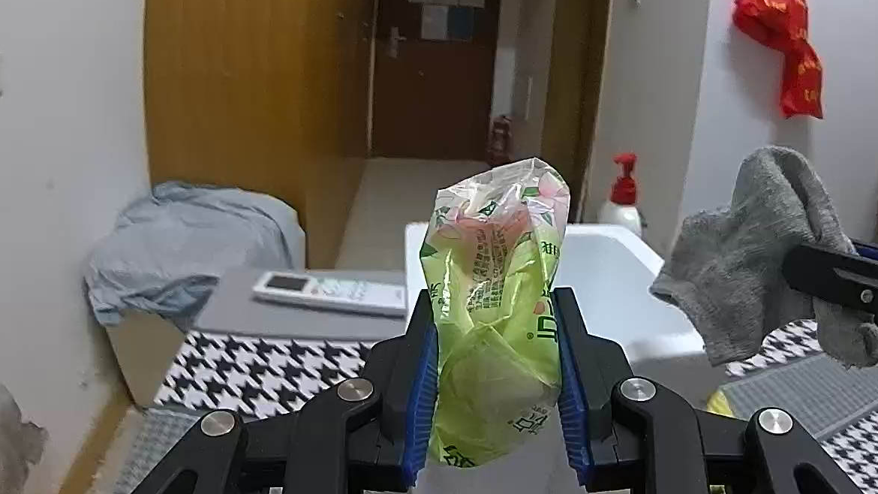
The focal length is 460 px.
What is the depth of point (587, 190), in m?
2.355
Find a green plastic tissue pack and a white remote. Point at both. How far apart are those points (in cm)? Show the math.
Green plastic tissue pack: at (492, 244), depth ≈ 12.0 cm
White remote: at (342, 295), depth ≈ 49.9 cm
Offset in the image plane ≈ 20.6 cm
Depth offset = 49.9 − 12.0 = 37.9 cm
Total distance = √(offset in the image plane² + depth offset²) = √(20.6² + 37.9²) = 43.1 cm
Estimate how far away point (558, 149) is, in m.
3.027
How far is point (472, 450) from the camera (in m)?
0.101
